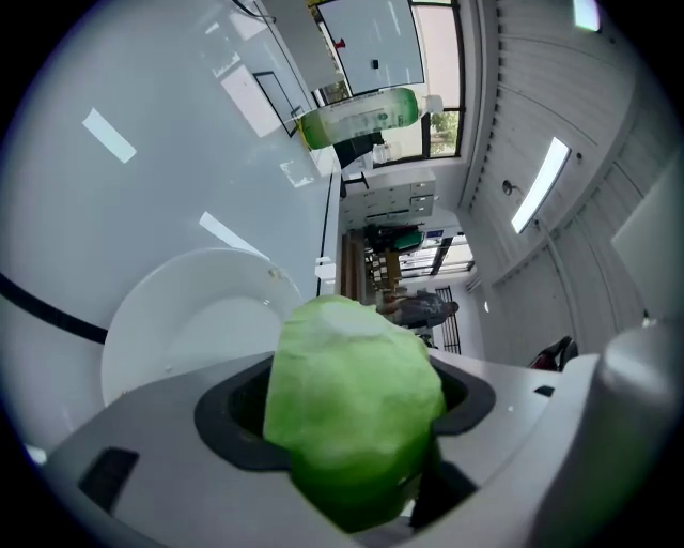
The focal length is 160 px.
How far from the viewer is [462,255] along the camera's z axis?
4842 mm

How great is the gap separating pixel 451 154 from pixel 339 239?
8.894ft

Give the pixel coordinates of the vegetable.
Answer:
(352,407)

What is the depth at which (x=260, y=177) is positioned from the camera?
0.437ft

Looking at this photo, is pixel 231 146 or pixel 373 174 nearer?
pixel 231 146

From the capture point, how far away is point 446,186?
2.73 m

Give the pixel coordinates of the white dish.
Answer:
[183, 322]

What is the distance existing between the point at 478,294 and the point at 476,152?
4.75 metres

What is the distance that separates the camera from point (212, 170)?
0.280 ft

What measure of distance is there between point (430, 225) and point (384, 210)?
5.667 feet

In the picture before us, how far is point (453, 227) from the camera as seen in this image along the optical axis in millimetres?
3842

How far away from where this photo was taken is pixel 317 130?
0.19m

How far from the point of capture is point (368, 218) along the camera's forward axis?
3.18m

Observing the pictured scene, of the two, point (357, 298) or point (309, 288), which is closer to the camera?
point (309, 288)

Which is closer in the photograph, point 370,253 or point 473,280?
point 370,253

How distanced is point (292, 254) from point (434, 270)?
20.301 feet

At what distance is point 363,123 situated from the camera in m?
0.18

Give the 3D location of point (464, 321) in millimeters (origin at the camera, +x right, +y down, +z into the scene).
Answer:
(4194, 1691, 4769)

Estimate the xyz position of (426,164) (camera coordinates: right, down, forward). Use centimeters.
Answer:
(149.5, -197.3, 241.2)
